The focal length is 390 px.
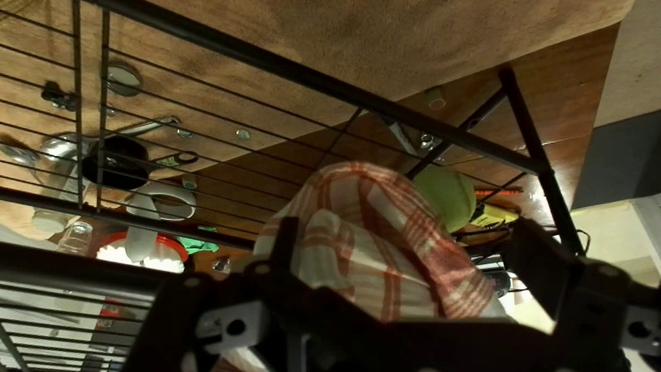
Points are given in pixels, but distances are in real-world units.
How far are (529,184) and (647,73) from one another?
1.101 meters

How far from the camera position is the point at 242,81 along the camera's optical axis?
46.5 cm

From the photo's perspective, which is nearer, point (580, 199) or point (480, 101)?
point (480, 101)

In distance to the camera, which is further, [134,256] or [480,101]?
[134,256]

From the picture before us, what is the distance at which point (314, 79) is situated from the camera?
0.946 feet

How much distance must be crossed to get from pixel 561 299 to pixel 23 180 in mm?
726

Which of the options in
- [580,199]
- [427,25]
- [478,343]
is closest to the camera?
[478,343]

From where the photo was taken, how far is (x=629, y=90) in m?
1.400

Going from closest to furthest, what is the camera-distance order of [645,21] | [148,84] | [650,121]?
[148,84] → [645,21] → [650,121]

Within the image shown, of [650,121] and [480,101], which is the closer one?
[480,101]

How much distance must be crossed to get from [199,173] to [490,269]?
0.669 m

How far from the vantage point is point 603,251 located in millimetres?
2474

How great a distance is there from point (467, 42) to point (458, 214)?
19.8 centimetres

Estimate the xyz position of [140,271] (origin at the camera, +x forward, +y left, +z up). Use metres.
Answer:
(0.167, 0.081, -0.037)

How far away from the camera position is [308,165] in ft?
1.952

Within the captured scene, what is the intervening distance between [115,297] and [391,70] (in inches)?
14.90

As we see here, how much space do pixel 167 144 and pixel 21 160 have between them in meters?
0.228

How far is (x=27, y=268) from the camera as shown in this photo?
0.489 ft

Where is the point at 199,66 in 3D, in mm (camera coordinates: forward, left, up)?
(446, 149, 135)

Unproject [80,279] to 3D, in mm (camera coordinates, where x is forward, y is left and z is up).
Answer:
(155, 99, -37)

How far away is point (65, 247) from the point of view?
741 mm

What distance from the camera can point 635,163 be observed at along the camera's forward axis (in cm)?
171.7

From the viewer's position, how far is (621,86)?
4.551ft
